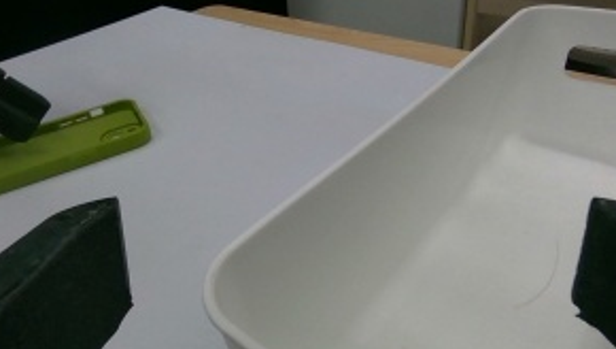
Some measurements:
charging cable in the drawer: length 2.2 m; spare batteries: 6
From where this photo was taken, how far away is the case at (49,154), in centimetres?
It's about 37.4 cm away.
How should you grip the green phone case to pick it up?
Gently pinch its raised edge
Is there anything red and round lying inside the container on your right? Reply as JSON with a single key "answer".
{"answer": "no"}
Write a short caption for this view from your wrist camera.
A robot gripper hovers near a white bin and a green phone case on a white surface.
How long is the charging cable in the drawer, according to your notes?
The charging cable in the drawer is 2.2 m long.
